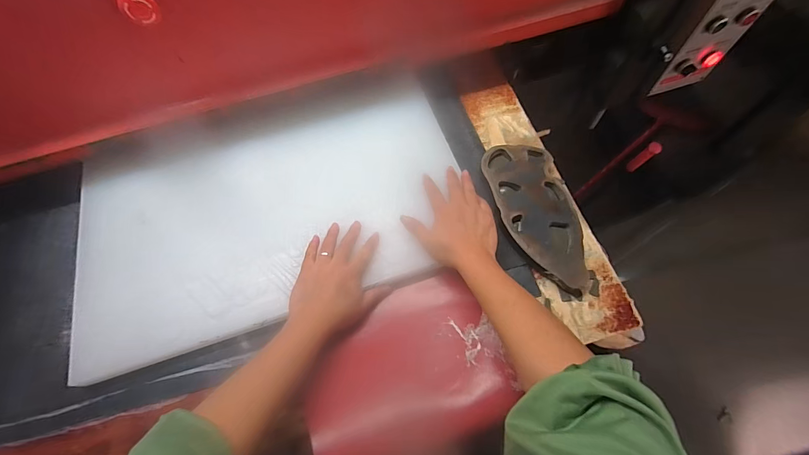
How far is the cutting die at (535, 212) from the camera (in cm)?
52.7
